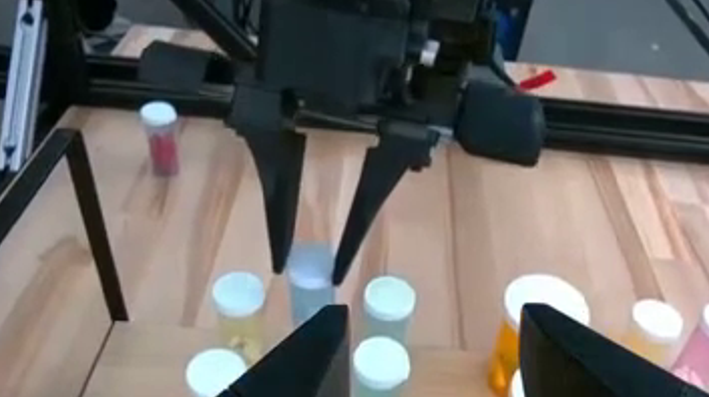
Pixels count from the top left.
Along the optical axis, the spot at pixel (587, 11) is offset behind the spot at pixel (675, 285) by 97.0 inches.
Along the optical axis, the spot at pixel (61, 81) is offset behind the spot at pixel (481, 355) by 9.8 inches.
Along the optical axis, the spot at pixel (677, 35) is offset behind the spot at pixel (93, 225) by 98.1 inches.
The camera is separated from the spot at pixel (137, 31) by 30.9 inches.
